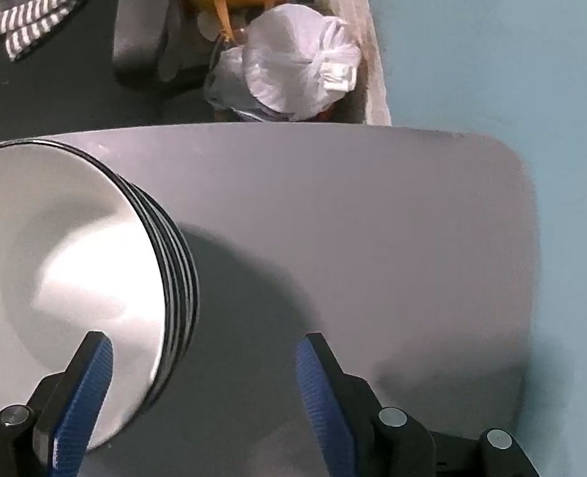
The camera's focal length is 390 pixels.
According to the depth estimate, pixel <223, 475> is 204 mm from the camera.
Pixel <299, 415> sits 209 mm from the camera.
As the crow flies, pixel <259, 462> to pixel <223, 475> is 24 mm.
